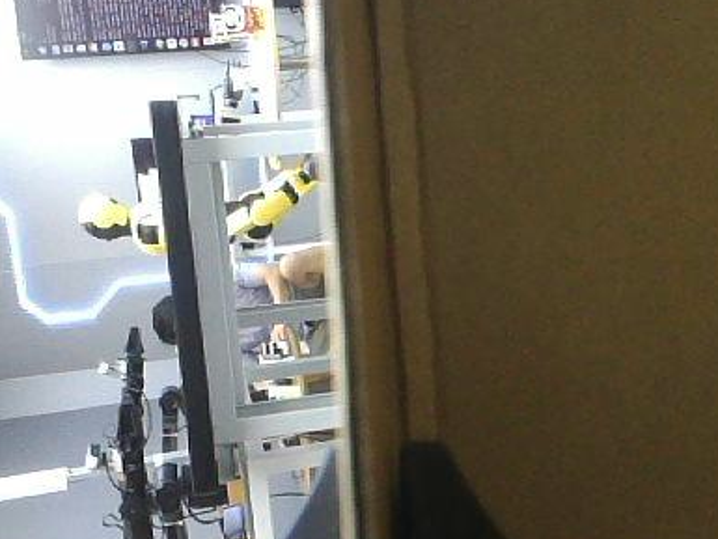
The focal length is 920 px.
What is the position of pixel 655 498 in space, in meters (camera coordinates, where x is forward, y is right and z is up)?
(0.143, 0.046, -0.036)

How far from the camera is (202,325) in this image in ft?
4.70

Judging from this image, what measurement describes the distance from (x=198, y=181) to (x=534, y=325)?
128.6 cm

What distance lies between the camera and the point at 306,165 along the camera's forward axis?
2175 mm

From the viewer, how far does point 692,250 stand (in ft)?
0.46

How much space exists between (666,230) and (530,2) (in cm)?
4.0

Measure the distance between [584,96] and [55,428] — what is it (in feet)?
11.91

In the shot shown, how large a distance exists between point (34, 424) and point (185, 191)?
2475 mm

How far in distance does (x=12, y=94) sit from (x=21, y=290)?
723 mm

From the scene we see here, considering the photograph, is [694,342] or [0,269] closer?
[694,342]

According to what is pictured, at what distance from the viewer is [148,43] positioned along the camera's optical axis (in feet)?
10.64

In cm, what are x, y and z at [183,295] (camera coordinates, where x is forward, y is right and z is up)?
(141.2, -26.7, -4.0)

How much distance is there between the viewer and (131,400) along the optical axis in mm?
1698

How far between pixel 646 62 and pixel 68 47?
3.35 metres

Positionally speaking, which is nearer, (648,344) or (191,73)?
(648,344)

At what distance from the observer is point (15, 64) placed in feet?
10.67

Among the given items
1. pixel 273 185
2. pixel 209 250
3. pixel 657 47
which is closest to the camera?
pixel 657 47

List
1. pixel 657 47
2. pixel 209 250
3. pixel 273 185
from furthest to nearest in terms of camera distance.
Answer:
pixel 273 185, pixel 209 250, pixel 657 47

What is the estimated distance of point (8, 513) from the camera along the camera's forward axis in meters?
3.16

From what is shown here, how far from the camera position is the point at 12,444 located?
134.18 inches

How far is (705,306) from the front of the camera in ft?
0.46

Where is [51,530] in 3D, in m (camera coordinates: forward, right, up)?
(3.081, -1.013, -0.862)

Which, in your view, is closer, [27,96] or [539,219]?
[539,219]
